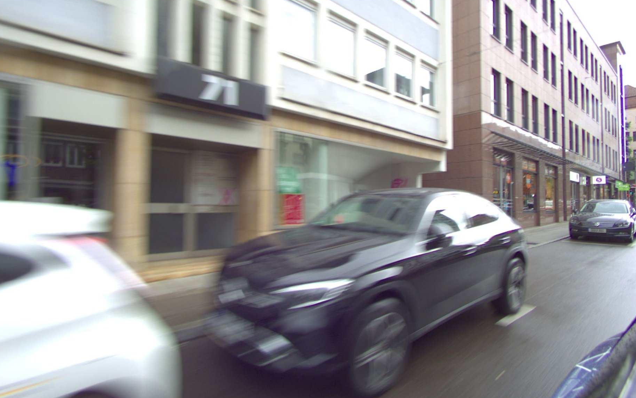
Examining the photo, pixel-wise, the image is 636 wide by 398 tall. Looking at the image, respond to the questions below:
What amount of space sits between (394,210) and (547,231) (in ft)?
44.1

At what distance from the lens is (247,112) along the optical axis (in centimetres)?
633

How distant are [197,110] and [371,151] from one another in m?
5.42

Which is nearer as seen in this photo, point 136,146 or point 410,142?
point 136,146

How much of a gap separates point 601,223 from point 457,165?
521 cm

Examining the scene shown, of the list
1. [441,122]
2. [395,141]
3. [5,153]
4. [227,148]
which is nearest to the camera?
[5,153]

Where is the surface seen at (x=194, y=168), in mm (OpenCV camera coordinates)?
(-2529, -598, 6958)

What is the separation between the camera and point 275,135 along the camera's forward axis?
7085mm

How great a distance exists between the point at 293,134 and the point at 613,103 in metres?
38.9

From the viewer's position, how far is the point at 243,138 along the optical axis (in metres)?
6.58

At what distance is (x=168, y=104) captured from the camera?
5.66 meters

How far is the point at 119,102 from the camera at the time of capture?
5.15 meters

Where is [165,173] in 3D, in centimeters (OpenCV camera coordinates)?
(-294, -46, 655)

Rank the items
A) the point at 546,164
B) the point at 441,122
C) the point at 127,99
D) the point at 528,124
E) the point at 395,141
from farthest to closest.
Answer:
1. the point at 546,164
2. the point at 528,124
3. the point at 441,122
4. the point at 395,141
5. the point at 127,99

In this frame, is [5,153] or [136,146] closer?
[5,153]

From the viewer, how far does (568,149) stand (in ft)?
73.6

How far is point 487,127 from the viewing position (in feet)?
46.4

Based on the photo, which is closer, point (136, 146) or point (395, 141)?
point (136, 146)

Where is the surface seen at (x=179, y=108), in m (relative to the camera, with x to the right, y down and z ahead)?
(-2.35, -1.47, 5.77)

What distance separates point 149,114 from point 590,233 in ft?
48.4

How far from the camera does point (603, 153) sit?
97.6ft

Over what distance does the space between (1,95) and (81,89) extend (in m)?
0.89

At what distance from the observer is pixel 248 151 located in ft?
24.0
